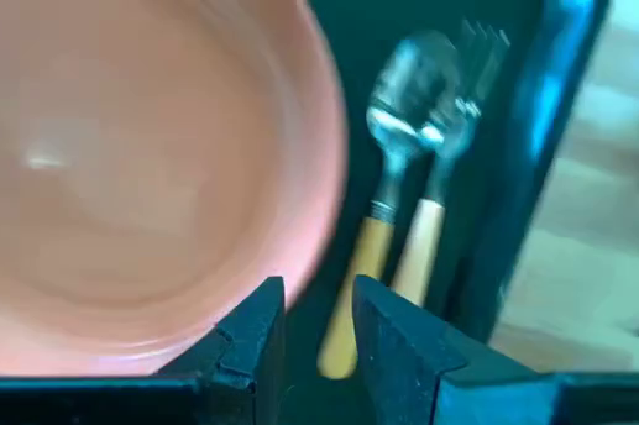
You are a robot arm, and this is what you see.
Q1. What is the fingertip distance to the spoon at column 404, row 100?
A1. 14.8 cm

